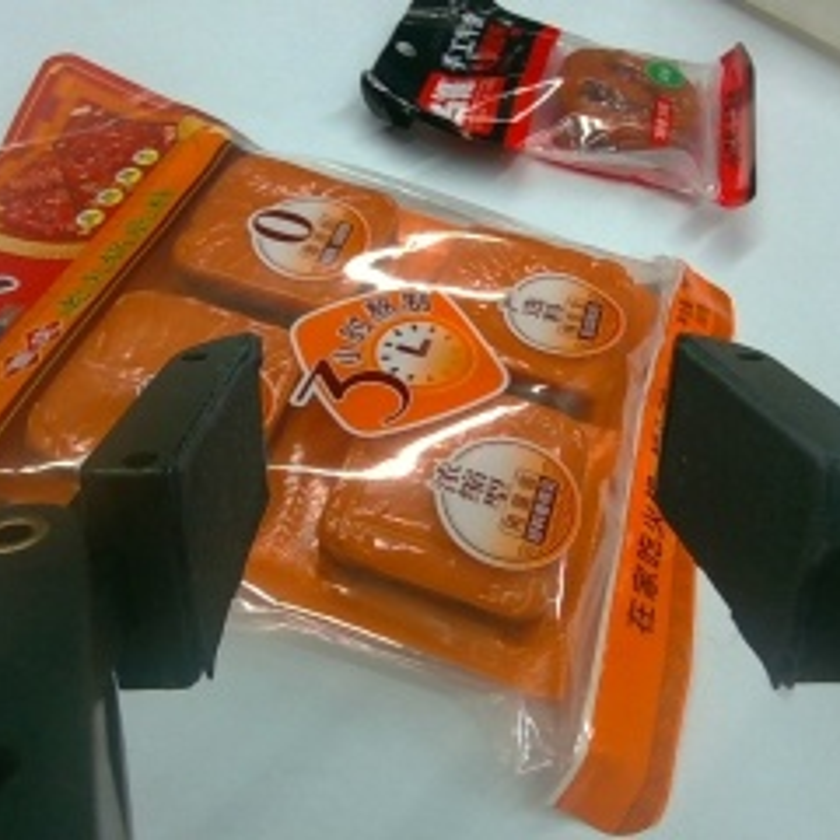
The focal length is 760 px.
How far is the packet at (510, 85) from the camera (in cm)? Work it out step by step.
Actual size ≈ 15.1 cm
Endpoints: (376, 61), (751, 129)
Apparent size = √((751 - 376)² + (129 - 61)²) = 381 px
Depth = focal length · actual size / apparent size = 760 · 15.1 / 381 = 30.1 cm
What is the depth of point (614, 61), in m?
0.310
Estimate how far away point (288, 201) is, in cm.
23.8
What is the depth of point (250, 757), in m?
0.165
